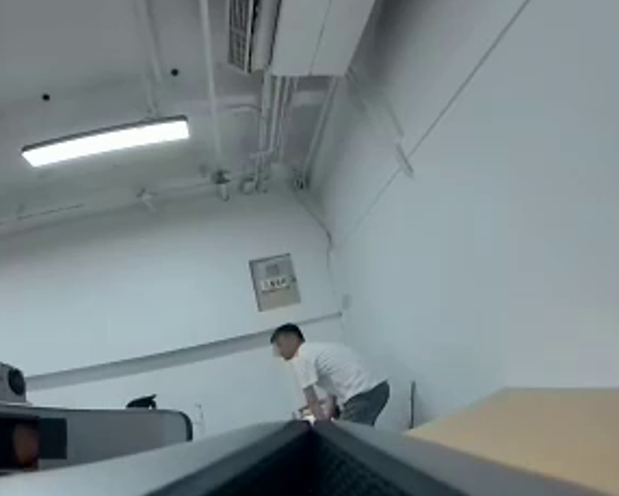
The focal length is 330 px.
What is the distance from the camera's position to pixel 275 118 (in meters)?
2.699

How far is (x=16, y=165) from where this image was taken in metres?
2.511

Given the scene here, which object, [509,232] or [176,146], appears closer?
[509,232]

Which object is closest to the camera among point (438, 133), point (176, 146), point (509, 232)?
point (509, 232)

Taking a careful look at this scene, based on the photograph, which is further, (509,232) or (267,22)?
(267,22)

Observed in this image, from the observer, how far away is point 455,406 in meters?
1.826

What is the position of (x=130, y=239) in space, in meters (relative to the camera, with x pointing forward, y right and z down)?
(3.275, -1.922, -0.110)

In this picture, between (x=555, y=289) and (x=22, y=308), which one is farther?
(x=22, y=308)

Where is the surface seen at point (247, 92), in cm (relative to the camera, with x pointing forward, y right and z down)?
(256.0, -50.5, -129.2)

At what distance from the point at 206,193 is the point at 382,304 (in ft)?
7.447

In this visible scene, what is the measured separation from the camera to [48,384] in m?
2.706

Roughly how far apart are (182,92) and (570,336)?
3.031 meters

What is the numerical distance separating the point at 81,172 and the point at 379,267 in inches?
120.05

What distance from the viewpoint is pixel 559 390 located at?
1058mm

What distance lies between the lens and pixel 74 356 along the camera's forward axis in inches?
110.68

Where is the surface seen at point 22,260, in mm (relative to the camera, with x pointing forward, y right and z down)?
(2965, -3197, 101)

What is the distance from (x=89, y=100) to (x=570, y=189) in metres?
3.201

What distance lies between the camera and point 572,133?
35.94 inches

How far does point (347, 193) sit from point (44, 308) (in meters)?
3.334

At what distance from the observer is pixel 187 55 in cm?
226.9

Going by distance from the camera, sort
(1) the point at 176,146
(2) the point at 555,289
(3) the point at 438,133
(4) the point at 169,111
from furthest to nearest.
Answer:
(1) the point at 176,146
(4) the point at 169,111
(3) the point at 438,133
(2) the point at 555,289

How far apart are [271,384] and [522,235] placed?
8.976ft

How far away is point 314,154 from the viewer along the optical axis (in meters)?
3.287
